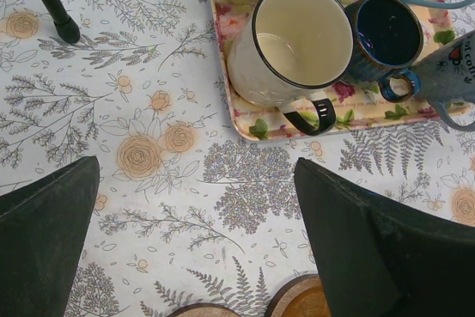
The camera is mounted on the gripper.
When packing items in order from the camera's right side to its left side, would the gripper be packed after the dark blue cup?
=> yes
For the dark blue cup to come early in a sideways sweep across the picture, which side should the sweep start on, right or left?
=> right
